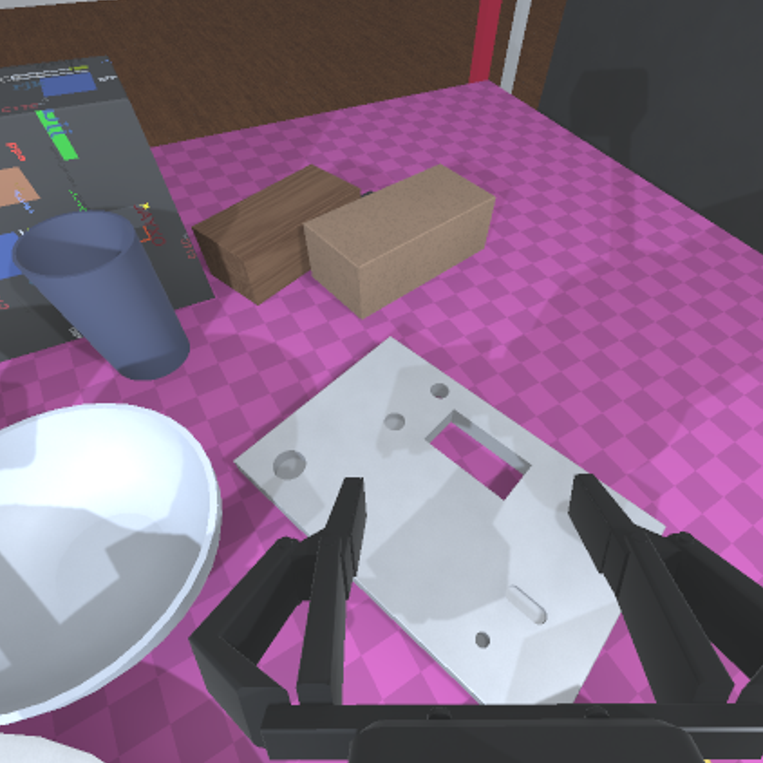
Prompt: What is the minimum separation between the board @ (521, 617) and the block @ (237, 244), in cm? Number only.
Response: 10

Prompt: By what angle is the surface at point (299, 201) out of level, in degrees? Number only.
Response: 0

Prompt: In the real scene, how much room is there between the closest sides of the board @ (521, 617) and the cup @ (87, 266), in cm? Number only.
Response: 9

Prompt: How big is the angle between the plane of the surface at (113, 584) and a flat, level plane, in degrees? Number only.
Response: 0

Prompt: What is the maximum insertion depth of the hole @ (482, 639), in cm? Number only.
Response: 1

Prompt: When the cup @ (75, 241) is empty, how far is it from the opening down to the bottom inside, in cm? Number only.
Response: 8

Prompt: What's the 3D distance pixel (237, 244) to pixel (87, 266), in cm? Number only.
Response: 9

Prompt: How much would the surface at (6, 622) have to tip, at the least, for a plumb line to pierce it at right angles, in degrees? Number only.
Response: 40

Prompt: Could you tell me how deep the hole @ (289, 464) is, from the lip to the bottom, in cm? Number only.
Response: 1

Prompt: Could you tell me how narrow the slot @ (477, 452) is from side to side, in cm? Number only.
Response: 3

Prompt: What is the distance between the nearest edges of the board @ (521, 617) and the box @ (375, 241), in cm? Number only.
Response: 4

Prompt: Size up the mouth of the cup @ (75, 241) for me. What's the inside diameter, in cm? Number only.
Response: 5

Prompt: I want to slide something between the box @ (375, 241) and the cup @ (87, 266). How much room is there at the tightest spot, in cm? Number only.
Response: 10

